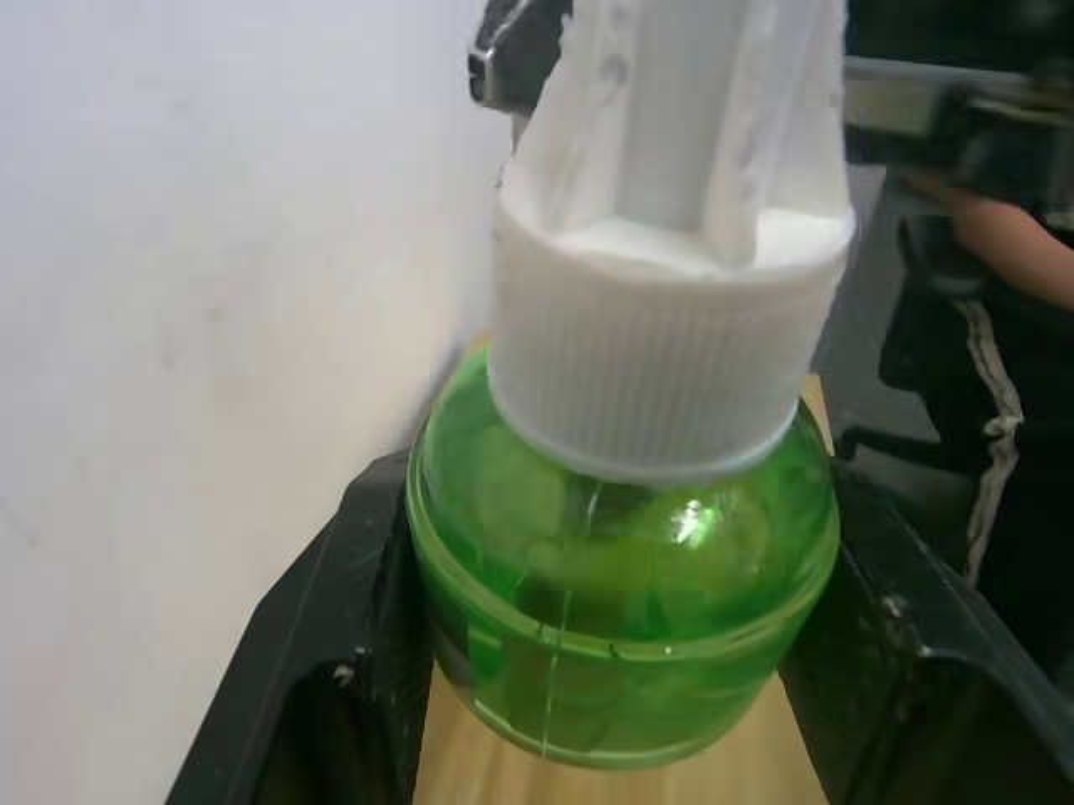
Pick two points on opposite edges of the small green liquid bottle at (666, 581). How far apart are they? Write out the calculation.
Real size ≈ 3.9 cm
Opposite edges: (415, 540), (812, 605)
Apparent size = √((812 - 415)² + (605 - 540)²) = 402 px
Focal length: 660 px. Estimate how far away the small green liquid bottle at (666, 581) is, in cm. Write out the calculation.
Depth = focal length · real size / apparent size = 660 · 3.9 / 402 = 6.4 cm
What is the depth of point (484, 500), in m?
0.061
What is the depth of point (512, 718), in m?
0.069
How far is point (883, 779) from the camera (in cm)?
6.2
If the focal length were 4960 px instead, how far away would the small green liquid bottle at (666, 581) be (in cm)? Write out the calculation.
Depth = focal length · real size / apparent size = 4960 · 3.9 / 402 = 48.1 cm
